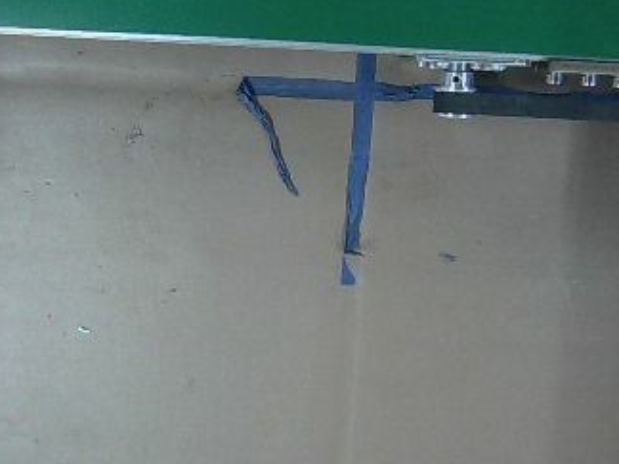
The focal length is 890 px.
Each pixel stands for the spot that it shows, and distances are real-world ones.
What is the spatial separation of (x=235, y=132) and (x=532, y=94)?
149 mm

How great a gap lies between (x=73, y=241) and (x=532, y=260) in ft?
0.792

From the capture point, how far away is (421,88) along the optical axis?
45.8cm

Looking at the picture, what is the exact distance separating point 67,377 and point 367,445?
0.545 feet

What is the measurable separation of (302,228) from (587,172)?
14.9cm

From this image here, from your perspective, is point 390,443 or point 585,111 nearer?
point 585,111

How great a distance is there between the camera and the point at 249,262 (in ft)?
1.542

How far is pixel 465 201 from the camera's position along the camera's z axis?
468 mm

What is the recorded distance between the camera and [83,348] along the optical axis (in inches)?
18.68

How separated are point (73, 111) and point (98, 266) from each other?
83 mm

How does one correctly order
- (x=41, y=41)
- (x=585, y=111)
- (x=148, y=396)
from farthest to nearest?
(x=148, y=396), (x=41, y=41), (x=585, y=111)

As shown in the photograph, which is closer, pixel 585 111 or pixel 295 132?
pixel 585 111

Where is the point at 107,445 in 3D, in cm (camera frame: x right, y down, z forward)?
(-11.0, 11.7, 48.3)

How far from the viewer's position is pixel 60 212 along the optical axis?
0.463 m

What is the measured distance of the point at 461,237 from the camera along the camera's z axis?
0.471m

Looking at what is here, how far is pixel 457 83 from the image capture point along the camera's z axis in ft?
1.350

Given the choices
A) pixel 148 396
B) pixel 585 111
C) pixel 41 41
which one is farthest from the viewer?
pixel 148 396

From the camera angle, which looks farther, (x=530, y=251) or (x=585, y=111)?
(x=530, y=251)

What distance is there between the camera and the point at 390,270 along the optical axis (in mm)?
472

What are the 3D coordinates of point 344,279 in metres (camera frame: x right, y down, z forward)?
(0.018, 0.025, 0.473)

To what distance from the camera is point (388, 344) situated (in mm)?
478

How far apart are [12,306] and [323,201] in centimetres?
17.6

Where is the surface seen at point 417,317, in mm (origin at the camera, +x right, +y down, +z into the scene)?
(57, 45, 476)
